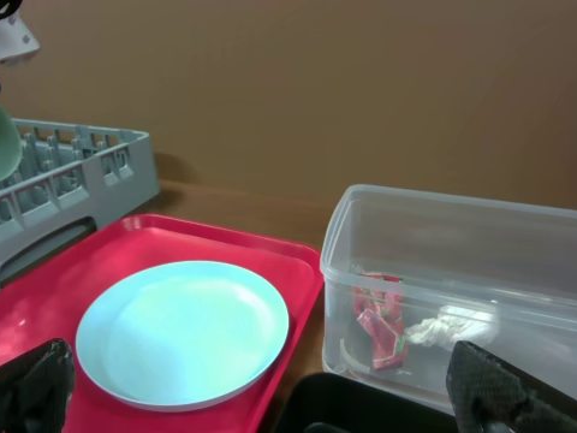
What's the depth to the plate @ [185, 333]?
About 352 mm.
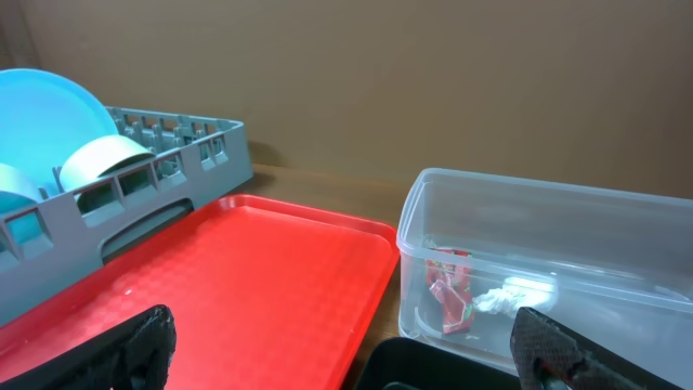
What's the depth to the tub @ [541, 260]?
About 419 mm.
